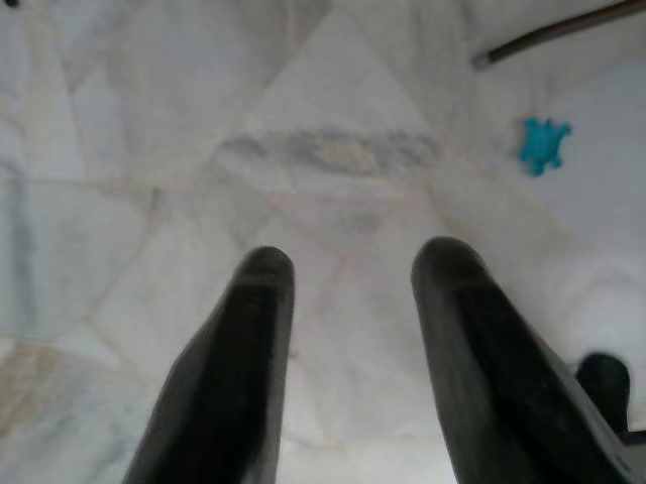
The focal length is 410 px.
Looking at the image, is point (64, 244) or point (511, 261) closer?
point (511, 261)

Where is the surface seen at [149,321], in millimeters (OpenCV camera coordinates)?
(-310, 137, 750)

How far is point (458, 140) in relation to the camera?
2.219 feet

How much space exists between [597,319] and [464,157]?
1.012 feet

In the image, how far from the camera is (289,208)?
28.11 inches

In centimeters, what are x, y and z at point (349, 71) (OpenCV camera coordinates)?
(4.4, -30.0, 72.8)

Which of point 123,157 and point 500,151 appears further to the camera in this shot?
point 123,157

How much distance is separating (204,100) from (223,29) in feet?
0.50

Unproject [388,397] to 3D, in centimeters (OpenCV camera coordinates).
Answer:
(9.9, 24.1, 66.1)

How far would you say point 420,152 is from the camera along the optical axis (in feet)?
2.25

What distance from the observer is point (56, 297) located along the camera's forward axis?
2.652ft

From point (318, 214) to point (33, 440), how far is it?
662 mm

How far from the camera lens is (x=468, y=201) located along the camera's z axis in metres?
0.66

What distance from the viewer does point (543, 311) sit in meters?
0.63

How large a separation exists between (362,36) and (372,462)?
27.78 inches

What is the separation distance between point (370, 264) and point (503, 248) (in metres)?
0.20

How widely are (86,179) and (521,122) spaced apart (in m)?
0.80

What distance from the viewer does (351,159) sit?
2.312ft

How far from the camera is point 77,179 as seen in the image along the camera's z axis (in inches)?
32.71

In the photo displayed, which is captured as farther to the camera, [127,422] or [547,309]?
[127,422]

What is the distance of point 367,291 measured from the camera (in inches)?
26.67
